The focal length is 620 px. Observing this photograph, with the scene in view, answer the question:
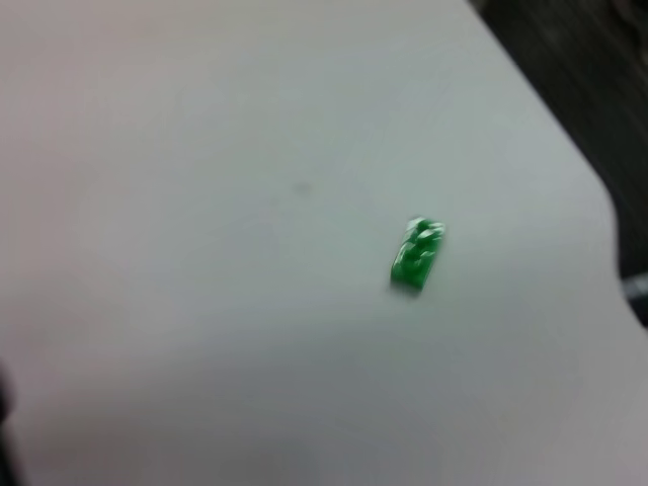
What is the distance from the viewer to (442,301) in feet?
0.906

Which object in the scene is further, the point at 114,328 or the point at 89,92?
the point at 89,92

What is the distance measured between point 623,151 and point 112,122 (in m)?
1.149

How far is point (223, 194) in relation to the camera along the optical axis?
310 mm

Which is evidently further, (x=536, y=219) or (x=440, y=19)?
(x=440, y=19)

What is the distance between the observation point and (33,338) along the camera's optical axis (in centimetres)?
28.7

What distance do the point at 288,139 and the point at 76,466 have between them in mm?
181

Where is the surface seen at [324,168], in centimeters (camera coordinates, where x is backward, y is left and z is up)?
(-31.1, -0.3, 4.0)

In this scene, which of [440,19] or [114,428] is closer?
[114,428]

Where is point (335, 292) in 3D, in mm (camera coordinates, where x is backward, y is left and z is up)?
(-283, -8, -21)

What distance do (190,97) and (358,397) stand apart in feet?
0.608

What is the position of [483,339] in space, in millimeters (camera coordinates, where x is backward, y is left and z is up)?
(-267, -72, -40)

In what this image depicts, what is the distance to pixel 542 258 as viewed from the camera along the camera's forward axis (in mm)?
281

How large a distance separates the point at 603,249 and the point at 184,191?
0.201 meters

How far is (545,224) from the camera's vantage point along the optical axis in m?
0.288

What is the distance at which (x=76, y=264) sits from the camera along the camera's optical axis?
0.986 feet

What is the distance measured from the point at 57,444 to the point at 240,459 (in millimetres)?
79

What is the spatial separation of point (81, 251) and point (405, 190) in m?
0.161

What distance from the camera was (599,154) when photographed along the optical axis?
1.229 m

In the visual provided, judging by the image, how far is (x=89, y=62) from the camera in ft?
1.165

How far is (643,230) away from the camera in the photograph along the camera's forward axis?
3.764 ft
